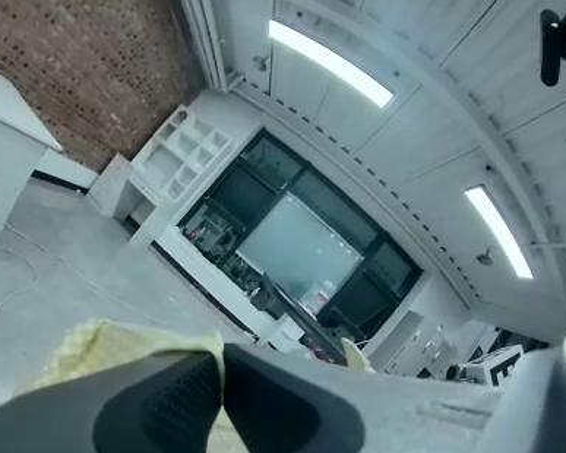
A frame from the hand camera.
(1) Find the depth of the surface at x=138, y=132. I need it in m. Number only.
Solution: 2.396
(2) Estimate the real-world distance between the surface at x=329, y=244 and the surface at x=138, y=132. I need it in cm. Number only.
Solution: 322.6
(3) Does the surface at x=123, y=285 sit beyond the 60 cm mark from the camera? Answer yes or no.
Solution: yes
